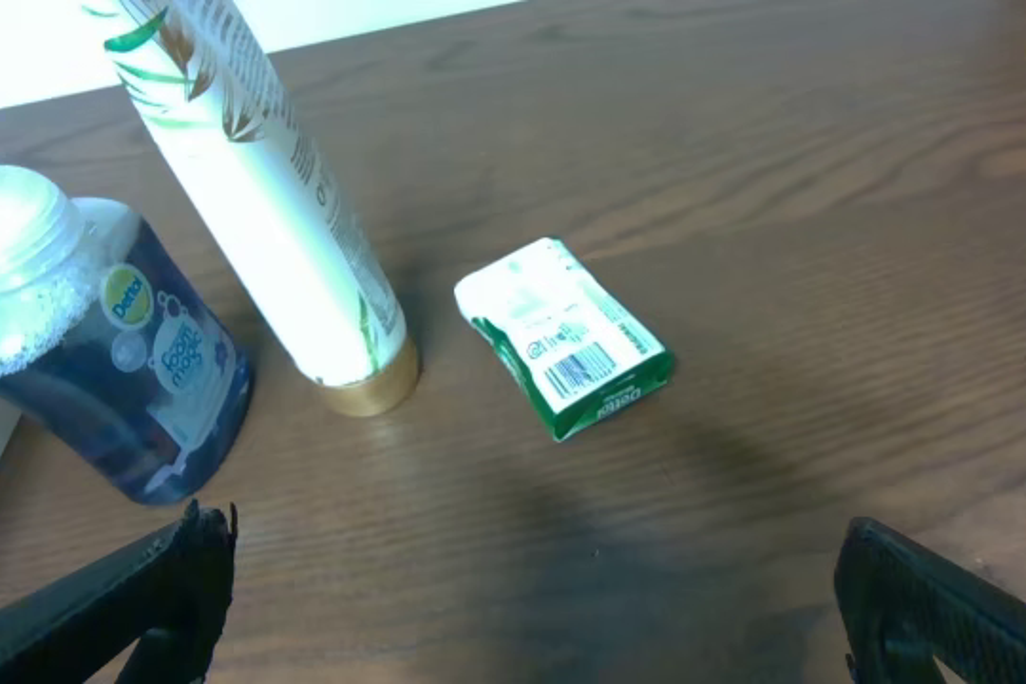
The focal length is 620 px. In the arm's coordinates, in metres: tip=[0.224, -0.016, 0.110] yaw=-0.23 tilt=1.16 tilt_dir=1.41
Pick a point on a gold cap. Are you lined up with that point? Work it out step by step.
Gold cap: at (367, 398)
Spot straight below the gripper: below the image
Gap right in the image ~ -0.088 m
Gap up in the image ~ 0.116 m
Image right, in the arm's axes = (cos(yaw), sin(yaw)) = (cos(-0.23), sin(-0.23)) = (0.974, -0.228)
Image up, in the arm's axes = (-sin(yaw), cos(yaw)) = (0.228, 0.974)
Move = gap right * image right + gap up * image up = -0.088 * (0.974, -0.228) + 0.116 * (0.228, 0.974) = (-0.059, 0.133) m
New position = tip + move = (0.224, -0.016) + (-0.059, 0.133) = (0.165, 0.117) m
Length of the move = sqrt((-0.059)**2 + 0.133**2) = 0.145 m
Lined up (within 0.02 m)? 0.145 >= 0.02, so no
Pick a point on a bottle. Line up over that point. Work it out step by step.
Bottle: at (78, 331)
Spot straight below the gripper: below the image
Gap right in the image ~ -0.155 m
Gap up in the image ~ 0.094 m
Image right, in the arm's axes = (cos(yaw), sin(yaw)) = (cos(-0.23), sin(-0.23)) = (0.974, -0.228)
Image up, in the arm's axes = (-sin(yaw), cos(yaw)) = (0.228, 0.974)
Move = gap right * image right + gap up * image up = -0.155 * (0.974, -0.228) + 0.094 * (0.228, 0.974) = (-0.130, 0.127) m
New position = tip + move = (0.224, -0.016) + (-0.130, 0.127) = (0.094, 0.111) m
Length of the move = sqrt((-0.130)**2 + 0.127**2) = 0.182 m
Lined up to begin with (within 0.02 m)? 0.182 >= 0.02, so no
